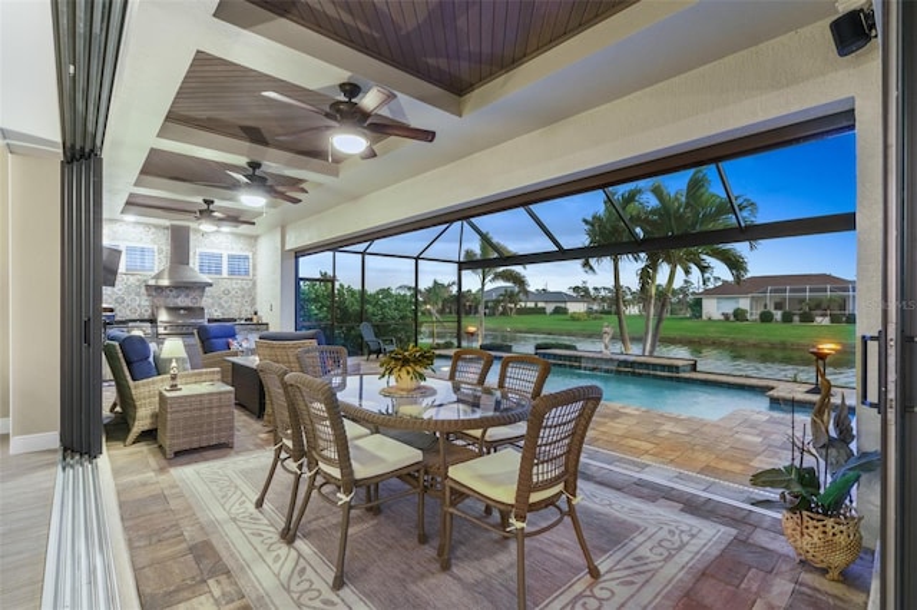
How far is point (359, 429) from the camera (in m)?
2.752
